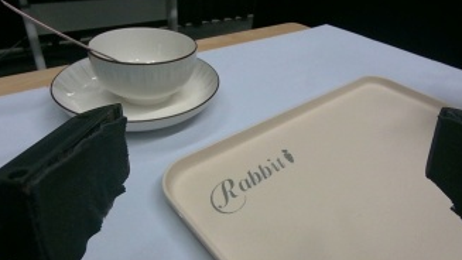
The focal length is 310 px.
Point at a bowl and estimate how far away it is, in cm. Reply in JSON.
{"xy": [154, 52], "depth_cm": 37.9}
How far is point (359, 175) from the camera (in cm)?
29.2
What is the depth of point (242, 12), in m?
2.85
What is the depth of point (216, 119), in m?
0.35
